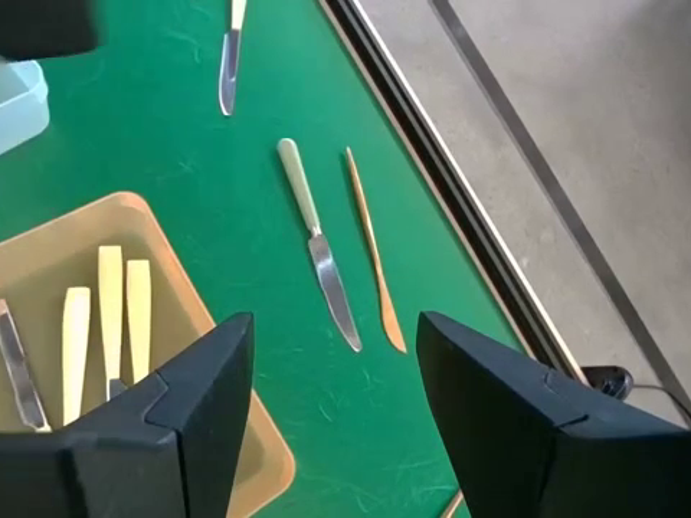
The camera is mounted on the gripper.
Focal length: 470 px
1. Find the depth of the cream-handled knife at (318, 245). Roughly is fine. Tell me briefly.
The distance between the lens and the cream-handled knife at (318, 245) is 45 centimetres.
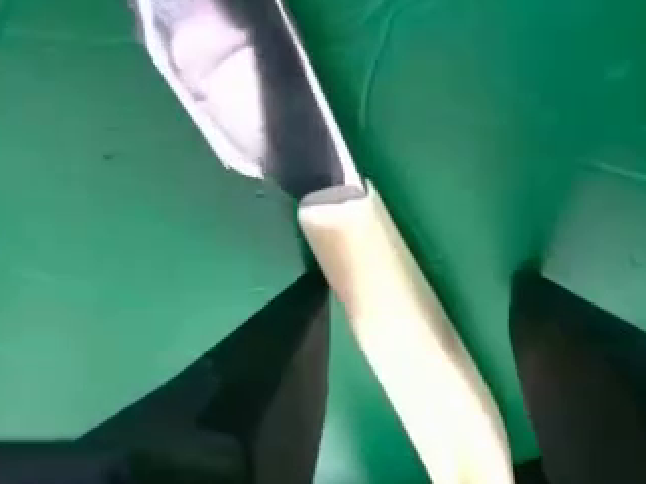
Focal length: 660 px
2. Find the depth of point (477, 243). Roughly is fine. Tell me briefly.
The distance between the lens and point (477, 243) is 10 centimetres.
